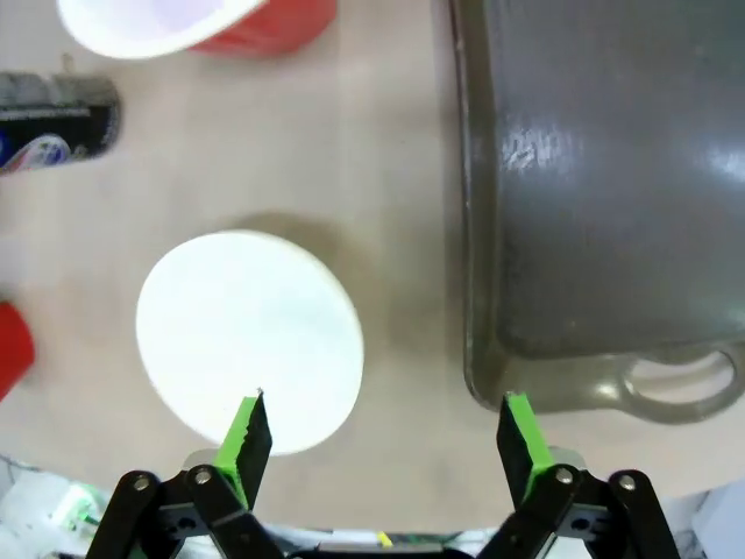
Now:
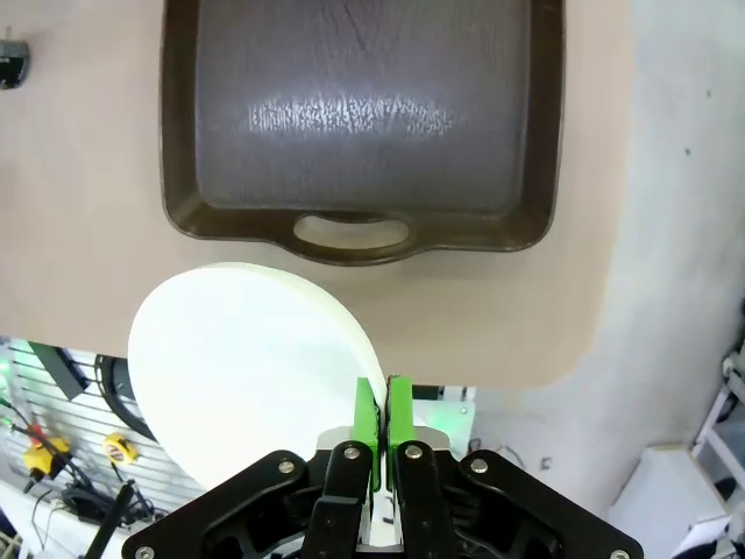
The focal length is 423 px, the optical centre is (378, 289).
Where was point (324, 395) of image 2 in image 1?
out of view
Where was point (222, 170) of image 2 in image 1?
[537, 314]
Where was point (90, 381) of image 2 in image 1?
hidden
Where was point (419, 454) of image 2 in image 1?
on the gripper
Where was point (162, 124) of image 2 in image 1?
[474, 258]
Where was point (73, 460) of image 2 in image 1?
out of view
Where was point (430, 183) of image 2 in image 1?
out of view
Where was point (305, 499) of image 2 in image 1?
on the gripper
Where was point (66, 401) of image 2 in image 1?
hidden
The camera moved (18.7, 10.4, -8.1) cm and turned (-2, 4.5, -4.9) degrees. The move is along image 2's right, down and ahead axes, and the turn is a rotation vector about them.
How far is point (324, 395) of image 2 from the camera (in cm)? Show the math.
Match in image 1: out of view, so can't triangulate
Estimated depth: about 17.7 cm
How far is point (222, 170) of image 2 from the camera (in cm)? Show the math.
Match in image 1: (537, 314)
Lens distortion: too large to triangulate
Estimated depth: about 30.2 cm
